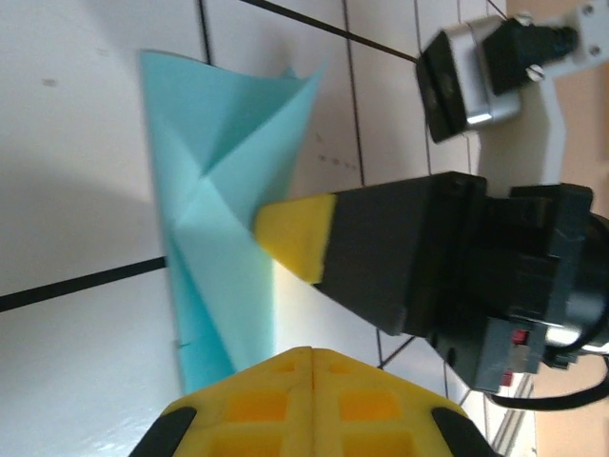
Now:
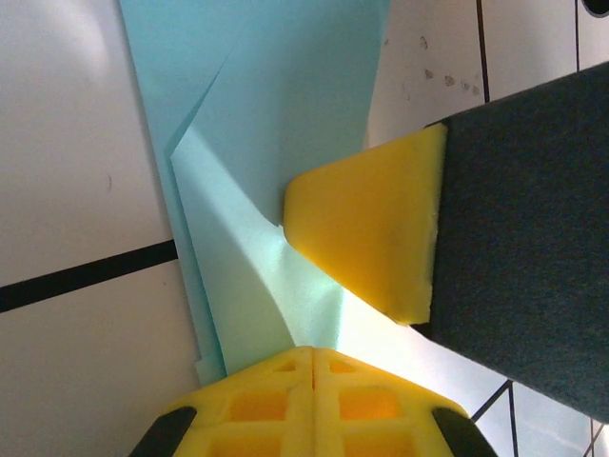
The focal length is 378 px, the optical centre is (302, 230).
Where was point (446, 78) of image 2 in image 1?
[334, 160]
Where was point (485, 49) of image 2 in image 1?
[360, 141]
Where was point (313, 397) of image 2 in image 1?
on the gripper
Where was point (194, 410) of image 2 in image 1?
on the gripper
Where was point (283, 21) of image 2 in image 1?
[234, 129]
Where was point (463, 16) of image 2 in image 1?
[345, 122]
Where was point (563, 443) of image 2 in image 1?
hidden
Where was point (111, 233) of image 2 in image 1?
[135, 249]
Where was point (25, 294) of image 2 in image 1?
[90, 280]
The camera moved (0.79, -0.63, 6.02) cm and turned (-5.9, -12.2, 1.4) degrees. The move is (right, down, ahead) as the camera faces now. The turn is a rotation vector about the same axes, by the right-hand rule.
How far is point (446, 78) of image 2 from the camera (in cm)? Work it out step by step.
Match in image 1: (334, 160)
Lens distortion: small
With the camera's turn undone = (334, 160) rotated by (5.9, 12.2, -1.4) degrees = (417, 113)
Parallax in y = 113 − 78 = 35 px
Pixels from centre = 113 − 230 = -117 px
Depth = (focal length × move down − pixels from centre × move ahead) / parallax = (378 × (-0.63) − (-117) × 6.02) / 35 = (-238.14 − (-704.34)) / 35 = 466.2 / 35 = 13.3 cm
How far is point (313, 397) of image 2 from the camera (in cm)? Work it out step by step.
Match in image 1: it moves with the camera, so can't triangulate
Estimated depth ≈ 6.8 cm
